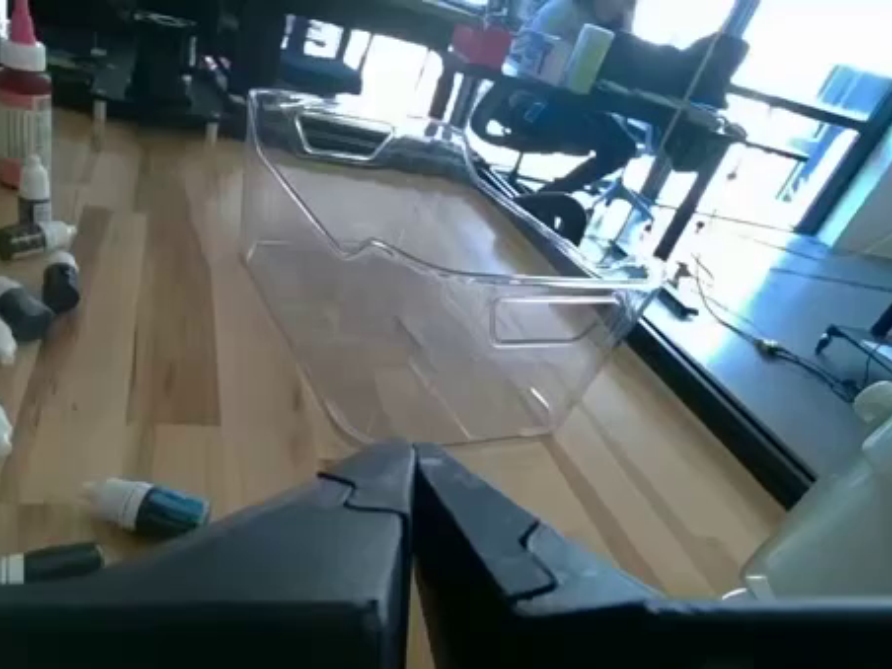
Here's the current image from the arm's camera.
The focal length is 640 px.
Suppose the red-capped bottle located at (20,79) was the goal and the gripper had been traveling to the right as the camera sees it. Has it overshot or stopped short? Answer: overshot
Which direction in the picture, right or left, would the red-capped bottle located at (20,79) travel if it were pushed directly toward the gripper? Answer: right
